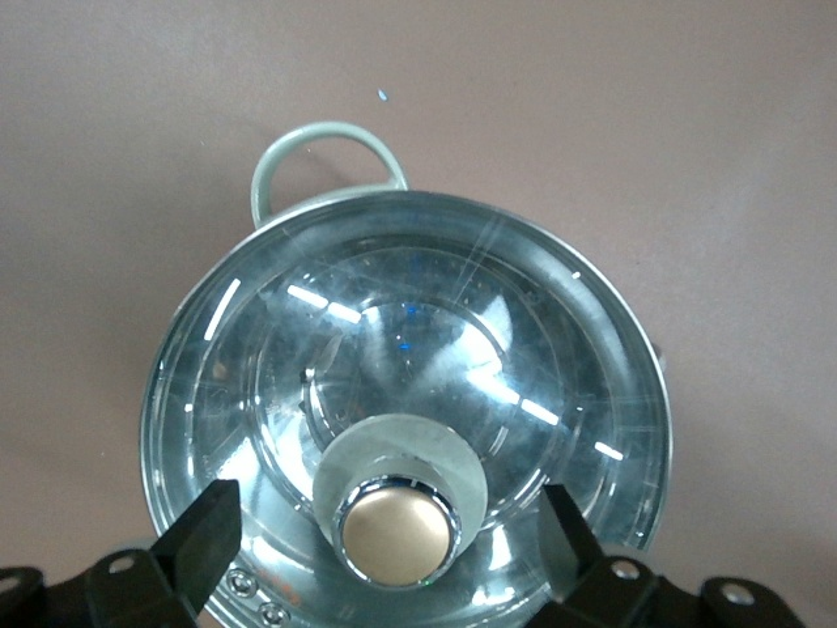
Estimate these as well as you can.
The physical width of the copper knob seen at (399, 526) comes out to 1.5 in.
